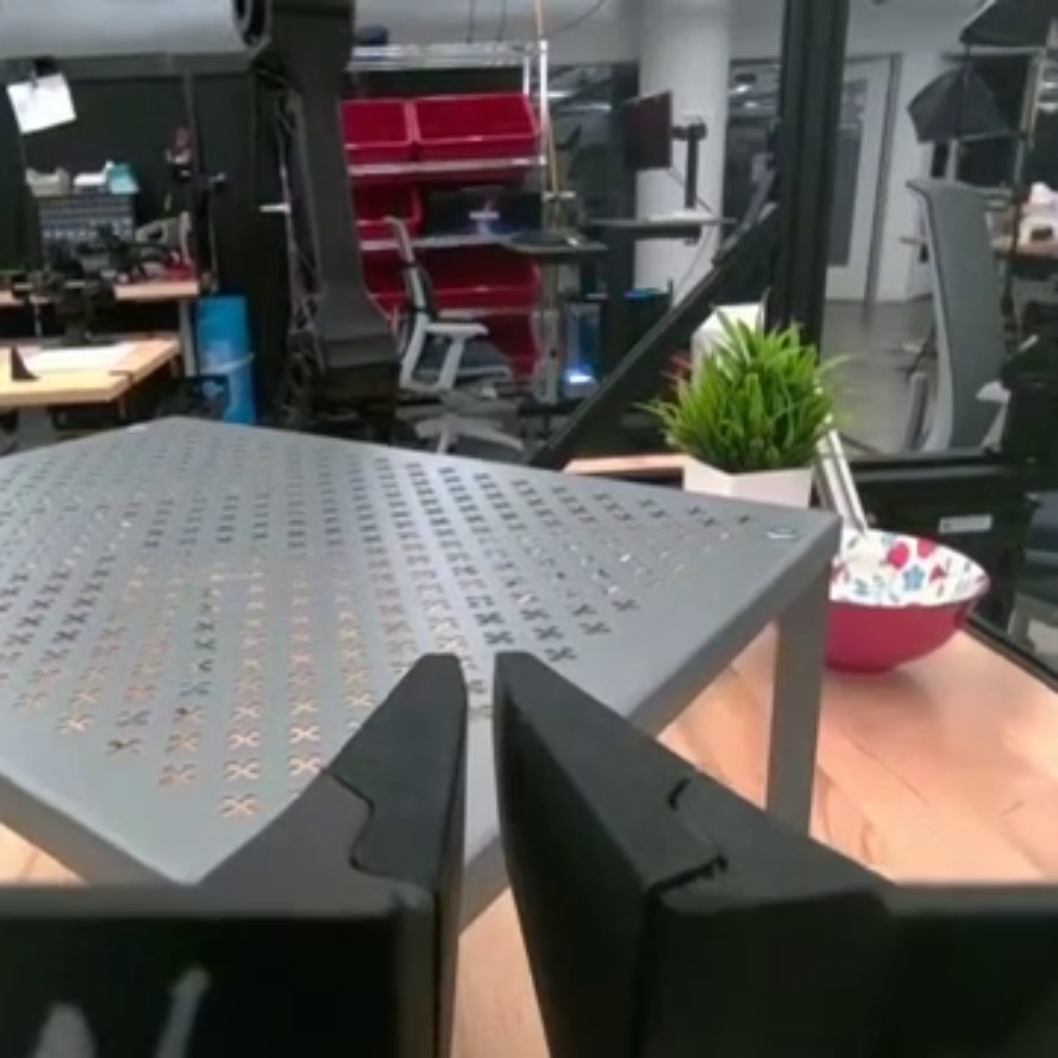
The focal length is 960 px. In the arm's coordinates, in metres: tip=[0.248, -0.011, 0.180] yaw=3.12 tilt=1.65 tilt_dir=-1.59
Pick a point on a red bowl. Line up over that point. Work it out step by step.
Red bowl: at (906, 615)
Going straight down, the gripper lands at: (486, 990)
Error right in the picture ≈ 0.235 m
Error up in the picture ≈ 0.337 m
Picture right, in the arm's axes = (cos(yaw), sin(yaw)) = (cos(3.12), sin(3.12)) = (-1.000, 0.022)
Picture up, in the arm's axes = (-sin(yaw), cos(yaw)) = (-0.022, -1.000)
Move = error right × picture right + error up × picture up = 0.235 × (-1.000, 0.022) + 0.337 × (-0.022, -1.000) = (-0.242, -0.332) m
Goal = tip + move = (0.248, -0.011) + (-0.242, -0.332) = (0.006, -0.343) m
Length of the move = √((-0.242)² + (-0.332)²) = 0.411 m
Lined up to begin with (within 0.02 m)? 0.411 ≥ 0.02, so no
